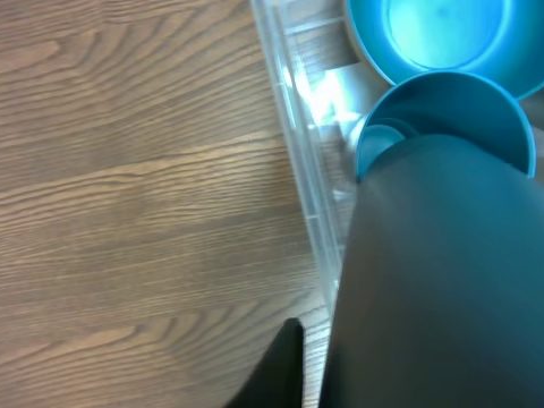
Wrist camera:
Prompt: Quick one: lateral offset from the jaws to the inner blue cup at (507, 40) in cm? Just the number. Use signs: + is right.
Response: +15.5

Prompt: Tell me the along-axis distance from the gripper's tips to the inner blue cup at (507, 40). In cm, please. Just the number.
Response: 26.3

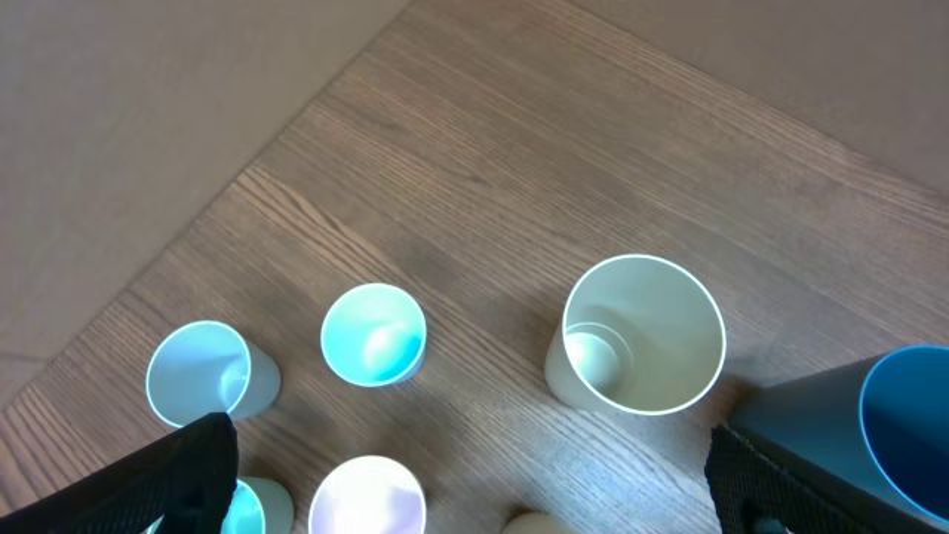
Prompt: Quick one: lateral offset from the jaws to the outer blue cup at (857, 416) in cm? Just the number. Positive means right.
Response: +20.8

Prompt: Tell me the along-axis distance from the gripper's tips to the inner blue cup at (374, 324). In cm, please. Just the number.
Response: 28.1

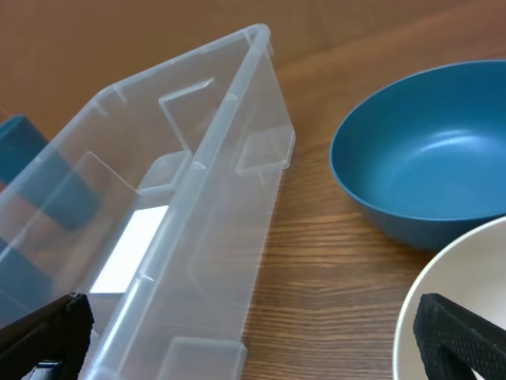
Prompt: Quick one: lateral offset from the jaws to the outer blue cup at (459, 152) in cm? Just the number. Positive means right.
Response: +17.9

Prompt: Tell me the along-axis distance from the gripper's tips to the dark blue cup at (16, 295). In cm, please. Just the number.
Response: 19.4

